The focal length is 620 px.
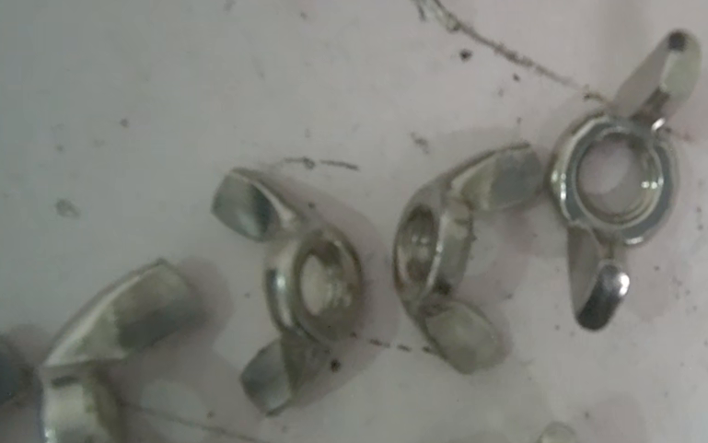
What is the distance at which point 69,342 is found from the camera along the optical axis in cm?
10.4

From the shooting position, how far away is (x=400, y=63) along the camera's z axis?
3.85 inches

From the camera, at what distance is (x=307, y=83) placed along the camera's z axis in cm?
10.0

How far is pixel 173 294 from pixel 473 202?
1.79 inches

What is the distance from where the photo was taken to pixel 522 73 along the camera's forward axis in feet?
0.309

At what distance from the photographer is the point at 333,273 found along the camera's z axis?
99 mm

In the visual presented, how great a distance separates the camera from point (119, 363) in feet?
0.347

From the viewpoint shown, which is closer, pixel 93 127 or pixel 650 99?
pixel 650 99

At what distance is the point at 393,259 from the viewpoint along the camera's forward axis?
0.099 m

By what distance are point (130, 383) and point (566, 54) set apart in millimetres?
81

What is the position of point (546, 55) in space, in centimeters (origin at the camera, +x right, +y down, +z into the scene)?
(3.0, -2.4, 9.3)

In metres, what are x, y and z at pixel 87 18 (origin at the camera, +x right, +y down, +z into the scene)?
(-0.035, -0.027, 0.105)

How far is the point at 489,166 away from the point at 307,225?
0.092 feet

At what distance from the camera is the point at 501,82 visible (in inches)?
3.74

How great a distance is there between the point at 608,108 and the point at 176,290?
7.0 centimetres

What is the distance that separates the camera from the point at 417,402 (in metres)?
0.100

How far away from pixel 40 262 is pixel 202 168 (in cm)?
2.6

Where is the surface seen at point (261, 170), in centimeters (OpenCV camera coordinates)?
(-1.2, -0.7, 10.2)

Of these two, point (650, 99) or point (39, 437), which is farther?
point (39, 437)

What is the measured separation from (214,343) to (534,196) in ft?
0.174
